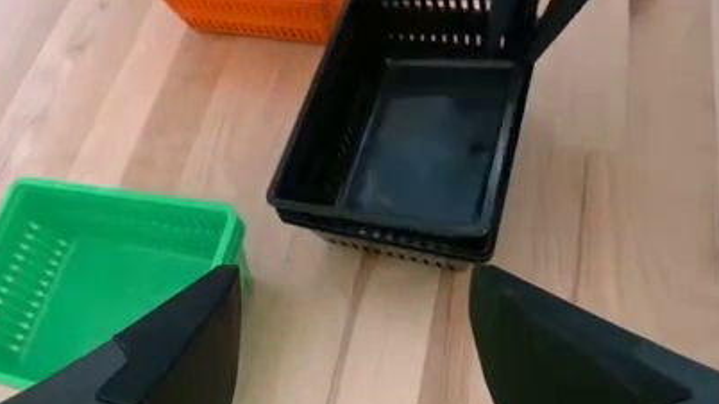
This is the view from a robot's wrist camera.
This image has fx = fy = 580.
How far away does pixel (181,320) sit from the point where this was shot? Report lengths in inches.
About 3 in.
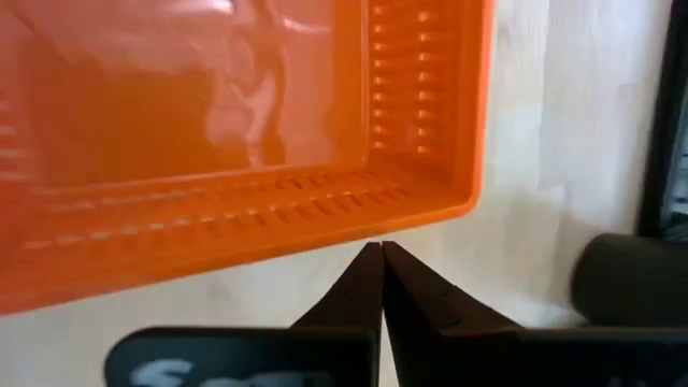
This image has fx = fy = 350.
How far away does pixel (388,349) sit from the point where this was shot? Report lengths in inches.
About 9 in.
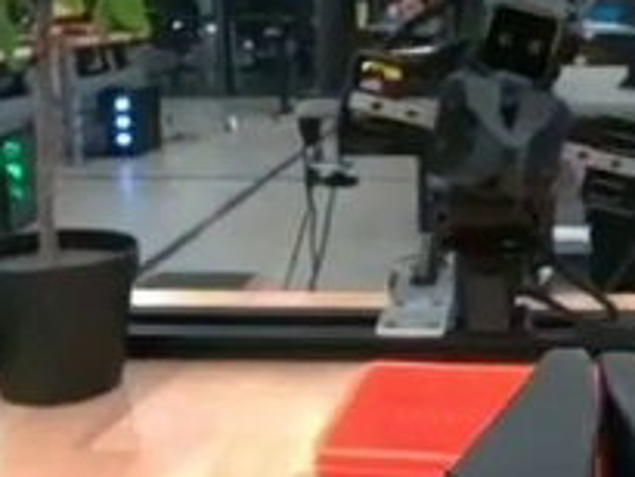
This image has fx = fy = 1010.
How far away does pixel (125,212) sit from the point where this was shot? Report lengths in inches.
About 171 in.
